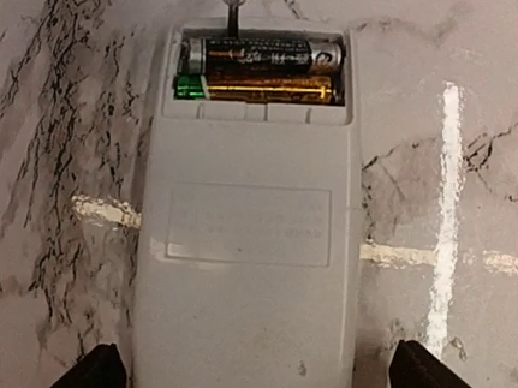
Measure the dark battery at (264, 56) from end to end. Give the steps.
Real span ≈ 4.2 cm
Endpoints: (187, 55), (341, 57)
Span in pixels = √((341 − 187)² + (57 − 55)²) = 154 px
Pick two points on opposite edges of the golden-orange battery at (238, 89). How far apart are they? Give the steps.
Real span ≈ 4.2 cm
Endpoints: (176, 89), (333, 90)
Span in pixels = √((333 − 176)² + (90 − 89)²) = 157 px
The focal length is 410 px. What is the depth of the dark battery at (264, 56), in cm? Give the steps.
Distance from the camera = focal length × real span ÷ span in pixels = 410 × 4.2 ÷ 154 = 11.2 cm
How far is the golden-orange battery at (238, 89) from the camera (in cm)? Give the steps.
Distance from the camera = focal length × real span ÷ span in pixels = 410 × 4.2 ÷ 157 = 11.0 cm
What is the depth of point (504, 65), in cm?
11.8
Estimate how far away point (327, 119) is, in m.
0.101
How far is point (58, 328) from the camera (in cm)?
10.7
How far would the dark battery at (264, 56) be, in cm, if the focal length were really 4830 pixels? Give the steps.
Distance from the camera = focal length × real span ÷ span in pixels = 4830 × 4.2 ÷ 154 = 131.7 cm
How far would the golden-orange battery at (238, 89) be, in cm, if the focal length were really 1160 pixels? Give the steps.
Distance from the camera = focal length × real span ÷ span in pixels = 1160 × 4.2 ÷ 157 = 31.0 cm
